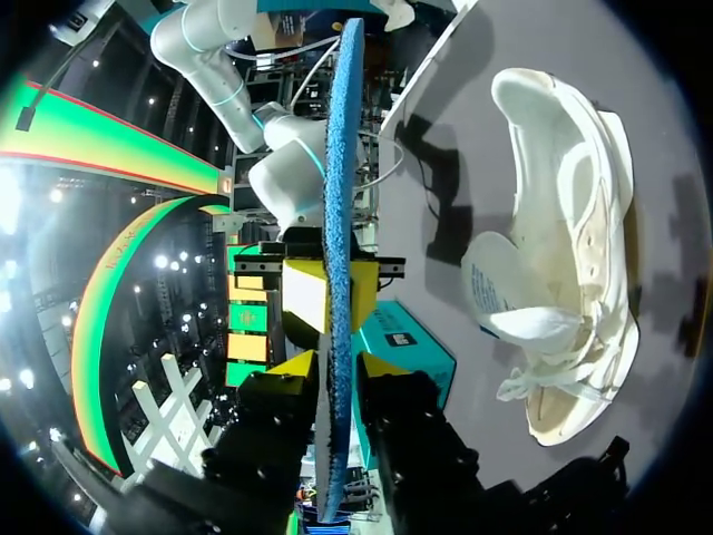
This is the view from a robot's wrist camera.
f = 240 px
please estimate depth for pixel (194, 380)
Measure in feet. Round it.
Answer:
Roughly 15 ft
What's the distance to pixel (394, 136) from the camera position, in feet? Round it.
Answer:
Roughly 2 ft
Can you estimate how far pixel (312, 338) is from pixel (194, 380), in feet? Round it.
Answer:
Roughly 22 ft
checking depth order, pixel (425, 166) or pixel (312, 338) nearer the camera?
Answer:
Pixel (312, 338)
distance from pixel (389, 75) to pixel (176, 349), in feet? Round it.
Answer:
Roughly 24 ft
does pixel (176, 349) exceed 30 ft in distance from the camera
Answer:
No
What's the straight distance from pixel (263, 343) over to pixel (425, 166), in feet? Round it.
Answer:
Roughly 23 ft
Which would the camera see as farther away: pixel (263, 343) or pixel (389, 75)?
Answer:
Pixel (263, 343)
